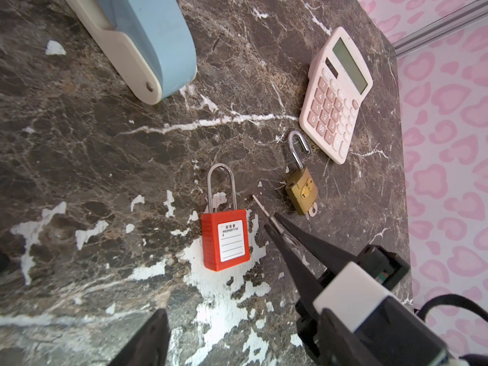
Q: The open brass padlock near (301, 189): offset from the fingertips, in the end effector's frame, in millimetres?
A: right 75 millimetres, then down 26 millimetres, then forward 179 millimetres
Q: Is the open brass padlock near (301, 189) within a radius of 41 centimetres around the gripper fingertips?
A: yes
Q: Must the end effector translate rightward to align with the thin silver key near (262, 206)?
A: yes
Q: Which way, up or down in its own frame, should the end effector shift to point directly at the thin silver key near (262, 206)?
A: down
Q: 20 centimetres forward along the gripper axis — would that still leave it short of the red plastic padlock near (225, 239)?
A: no
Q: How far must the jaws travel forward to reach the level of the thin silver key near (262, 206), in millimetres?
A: 151 millimetres
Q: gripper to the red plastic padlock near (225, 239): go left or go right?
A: left
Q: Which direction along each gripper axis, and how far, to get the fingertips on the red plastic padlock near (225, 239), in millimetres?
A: left 12 millimetres, then down 28 millimetres, then forward 91 millimetres
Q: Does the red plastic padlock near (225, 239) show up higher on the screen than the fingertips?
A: yes
